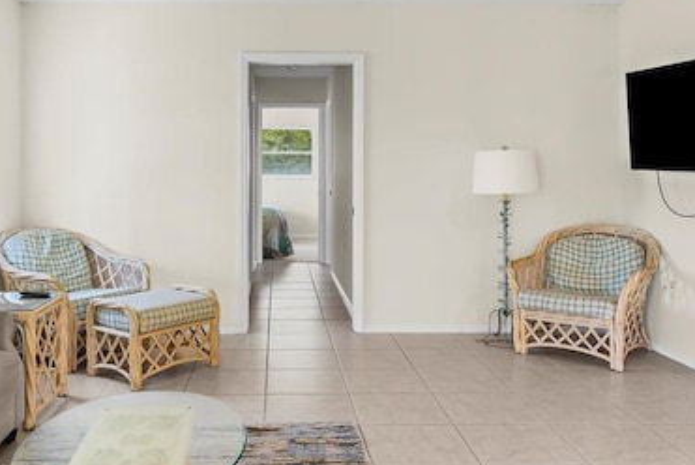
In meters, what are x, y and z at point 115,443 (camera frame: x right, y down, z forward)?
(-0.74, 0.67, 2.07)

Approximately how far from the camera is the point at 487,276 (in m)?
5.29

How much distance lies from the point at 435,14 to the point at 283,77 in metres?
3.75

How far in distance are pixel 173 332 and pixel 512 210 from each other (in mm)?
2768

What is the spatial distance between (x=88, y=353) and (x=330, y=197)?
4.50 meters

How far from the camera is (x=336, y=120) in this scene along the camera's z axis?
725 cm

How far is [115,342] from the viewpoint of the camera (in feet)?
13.0

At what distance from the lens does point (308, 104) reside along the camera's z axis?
8.68 meters

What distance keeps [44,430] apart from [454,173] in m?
3.69

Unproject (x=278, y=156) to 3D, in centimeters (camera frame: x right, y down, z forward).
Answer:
(-120, -130, 1101)

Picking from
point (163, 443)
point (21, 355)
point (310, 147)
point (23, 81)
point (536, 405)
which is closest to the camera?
point (163, 443)

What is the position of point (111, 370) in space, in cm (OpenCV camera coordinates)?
(-152, 88, 413)

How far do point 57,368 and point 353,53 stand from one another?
10.2ft

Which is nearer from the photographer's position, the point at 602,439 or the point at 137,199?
the point at 602,439

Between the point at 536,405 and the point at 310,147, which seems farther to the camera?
the point at 310,147

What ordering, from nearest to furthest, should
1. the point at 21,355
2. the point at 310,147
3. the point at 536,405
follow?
the point at 21,355 < the point at 536,405 < the point at 310,147

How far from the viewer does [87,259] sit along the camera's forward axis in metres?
4.62

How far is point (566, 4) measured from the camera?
5155 millimetres

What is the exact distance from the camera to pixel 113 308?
153 inches

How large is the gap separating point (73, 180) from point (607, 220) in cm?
414

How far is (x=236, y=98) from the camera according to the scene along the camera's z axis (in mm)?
4923

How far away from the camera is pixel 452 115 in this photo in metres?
5.17

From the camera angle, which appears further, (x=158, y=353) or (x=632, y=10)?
(x=632, y=10)
